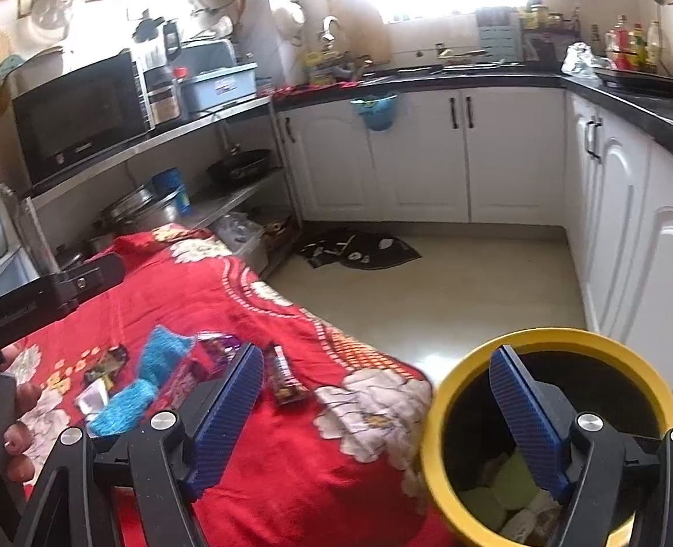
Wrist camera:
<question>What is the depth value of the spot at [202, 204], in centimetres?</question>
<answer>141.0</answer>
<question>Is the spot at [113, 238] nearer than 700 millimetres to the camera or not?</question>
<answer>No.</answer>
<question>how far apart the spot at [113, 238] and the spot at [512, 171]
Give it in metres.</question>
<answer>1.542</answer>
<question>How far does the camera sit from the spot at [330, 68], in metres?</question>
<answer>1.686</answer>
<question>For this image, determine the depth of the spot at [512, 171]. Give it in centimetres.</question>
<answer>124.3</answer>
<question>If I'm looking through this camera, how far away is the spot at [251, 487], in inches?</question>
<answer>9.0</answer>
